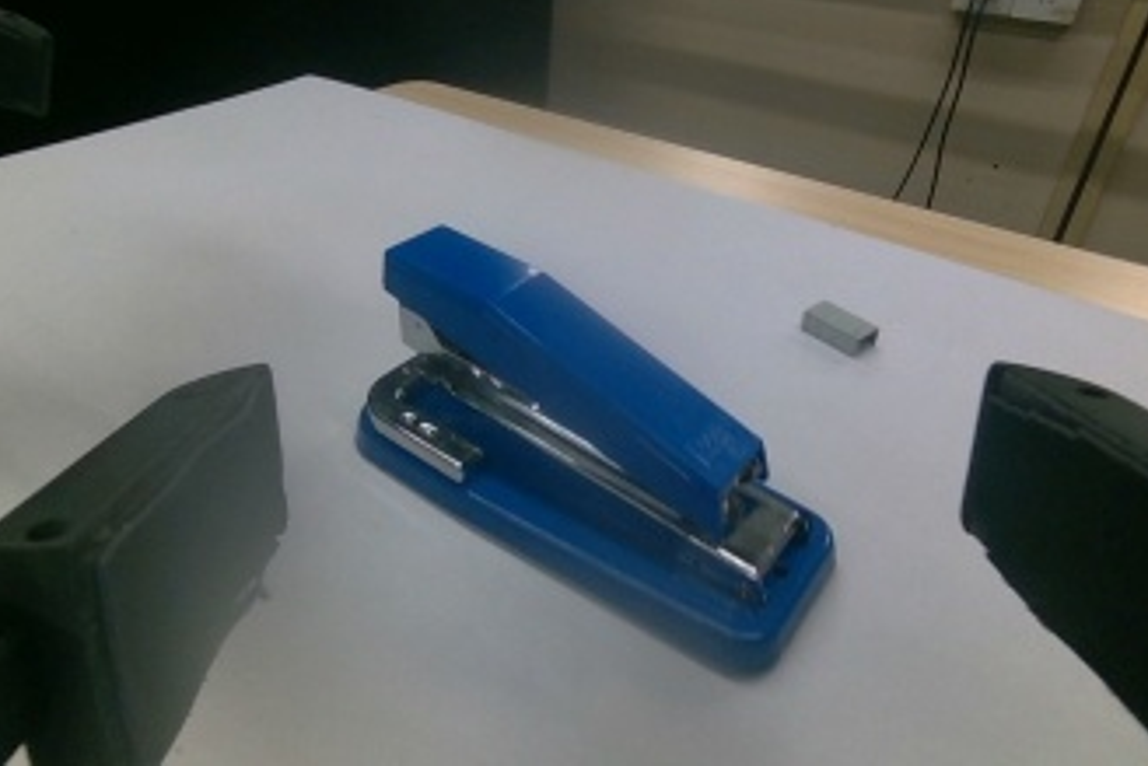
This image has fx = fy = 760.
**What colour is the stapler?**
The stapler is blue.

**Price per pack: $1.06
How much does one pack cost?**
One pack costs $1.06.

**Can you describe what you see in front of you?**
A stapler sits on a white surface laid over a light wooden table, with a small rectangular block lying behind it. Two dark gripper jaws show at the left and right edges. In the background there is a wall with thin black cables hanging down.

**Width across the stapler @ <586, 435>, please.**
5.8 centimeters

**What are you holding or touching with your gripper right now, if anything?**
Nothing, the jaws are open

**What's the overall length of the stapler @ <586, 435>?**
12.8 centimeters

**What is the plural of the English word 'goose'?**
Geese

